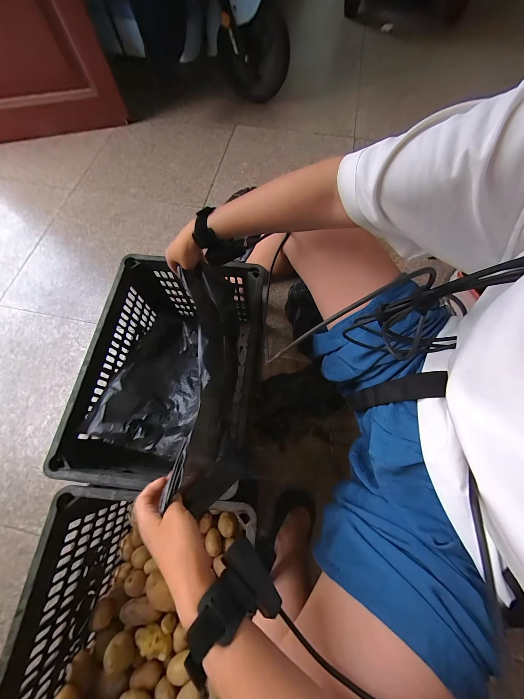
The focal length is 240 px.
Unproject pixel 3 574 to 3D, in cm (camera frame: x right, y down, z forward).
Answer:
(-63.9, 55.5, 59.7)

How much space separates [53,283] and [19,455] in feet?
1.92

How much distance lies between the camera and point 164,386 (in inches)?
20.98

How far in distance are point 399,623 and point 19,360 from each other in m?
1.10

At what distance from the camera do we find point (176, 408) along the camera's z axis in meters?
0.51

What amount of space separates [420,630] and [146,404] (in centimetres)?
49.6

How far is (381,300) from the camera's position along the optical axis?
37.7cm

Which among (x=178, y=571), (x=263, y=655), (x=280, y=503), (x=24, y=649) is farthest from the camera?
(x=280, y=503)

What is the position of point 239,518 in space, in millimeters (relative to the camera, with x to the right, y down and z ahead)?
(-38, 283, 406)

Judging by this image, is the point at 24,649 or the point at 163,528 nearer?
the point at 163,528

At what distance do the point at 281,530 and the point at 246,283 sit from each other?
58.4 centimetres

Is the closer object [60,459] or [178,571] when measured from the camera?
[178,571]

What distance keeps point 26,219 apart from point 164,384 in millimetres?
1079

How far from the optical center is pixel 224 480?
0.32 metres

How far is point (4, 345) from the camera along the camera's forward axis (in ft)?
2.62

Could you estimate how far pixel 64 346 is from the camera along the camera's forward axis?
80.2cm

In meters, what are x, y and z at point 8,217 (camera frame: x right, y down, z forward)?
(-1.050, -0.544, 1.001)

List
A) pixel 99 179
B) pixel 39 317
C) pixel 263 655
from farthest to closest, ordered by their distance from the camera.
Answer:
pixel 99 179, pixel 39 317, pixel 263 655

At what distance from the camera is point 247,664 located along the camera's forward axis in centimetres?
17.9

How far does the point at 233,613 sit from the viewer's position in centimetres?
20.3

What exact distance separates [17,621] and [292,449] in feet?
1.86

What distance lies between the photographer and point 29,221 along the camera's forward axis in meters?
0.99

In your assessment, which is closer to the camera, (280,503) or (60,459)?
(60,459)
